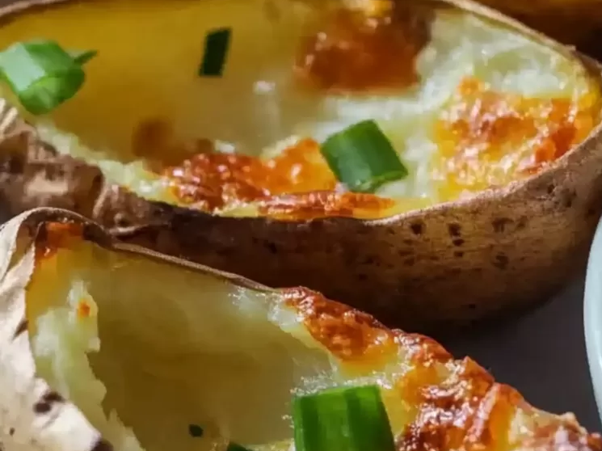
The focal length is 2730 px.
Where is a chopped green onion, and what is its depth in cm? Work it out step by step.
Position in the image: (342, 426)
Edge pixels: (294, 428), (390, 423)
Size in pixels = √((390 − 294)² + (428 − 423)²) = 96 px
Physical size ≈ 1.2 cm
Distance = focal length × physical size / size in pixels = 2730 × 1.2 / 96 = 34.1 cm
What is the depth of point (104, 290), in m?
0.35
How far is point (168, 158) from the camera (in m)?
0.38
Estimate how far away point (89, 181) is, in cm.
37.0
